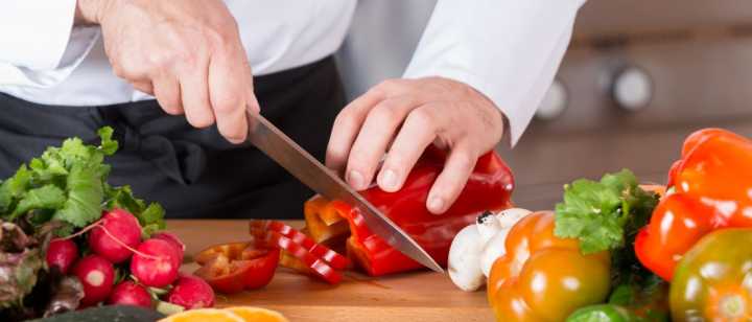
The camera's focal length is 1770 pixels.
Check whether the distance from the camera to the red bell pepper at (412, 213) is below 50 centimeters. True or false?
false

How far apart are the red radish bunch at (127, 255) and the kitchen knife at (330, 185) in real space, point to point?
around 158 millimeters

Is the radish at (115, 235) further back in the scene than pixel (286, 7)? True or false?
false

